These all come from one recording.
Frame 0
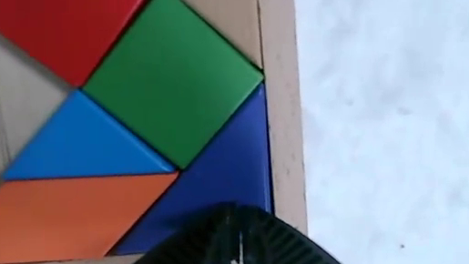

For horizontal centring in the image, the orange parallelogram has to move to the right.
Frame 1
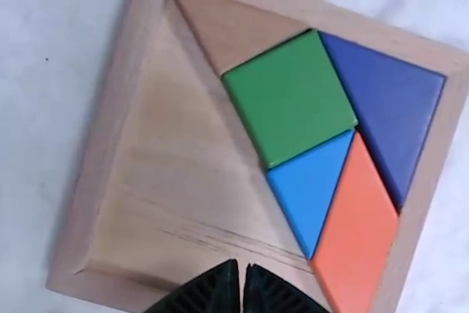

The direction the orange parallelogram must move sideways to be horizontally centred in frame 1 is left.
